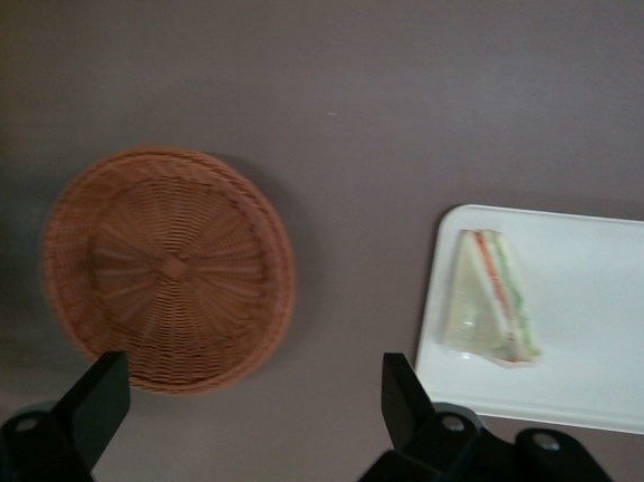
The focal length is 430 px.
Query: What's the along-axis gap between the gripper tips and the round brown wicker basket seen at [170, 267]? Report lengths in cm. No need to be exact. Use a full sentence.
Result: The remaining forward travel before the fingers are even with the round brown wicker basket seen at [170, 267] is 36 centimeters.
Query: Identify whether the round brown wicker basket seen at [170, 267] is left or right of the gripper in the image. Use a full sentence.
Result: To grasp the round brown wicker basket seen at [170, 267], the jaws have to slide left.
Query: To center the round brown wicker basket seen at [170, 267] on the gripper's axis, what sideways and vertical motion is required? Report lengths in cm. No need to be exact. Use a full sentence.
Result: To center the round brown wicker basket seen at [170, 267] on the tool axis, the gripper moves 13 centimeters left and 6 centimeters down.
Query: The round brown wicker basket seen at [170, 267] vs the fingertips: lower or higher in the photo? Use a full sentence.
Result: In the photo, the round brown wicker basket seen at [170, 267] appears higher than the fingertips.
